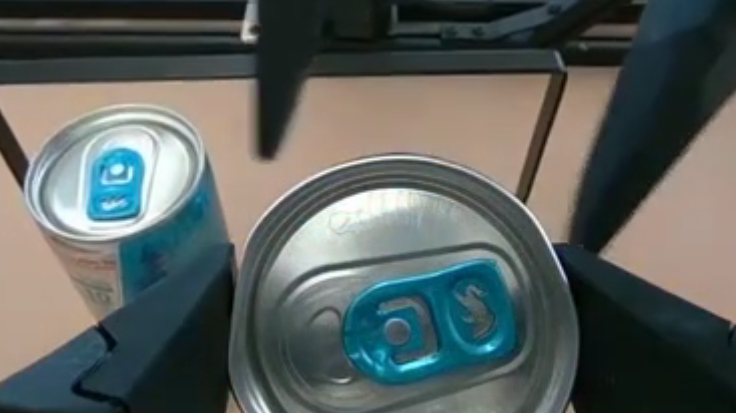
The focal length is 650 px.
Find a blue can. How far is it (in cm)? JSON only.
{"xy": [119, 183], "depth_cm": 17.5}
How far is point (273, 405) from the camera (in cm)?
9.1
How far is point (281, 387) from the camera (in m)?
0.092
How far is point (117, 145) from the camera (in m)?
0.182
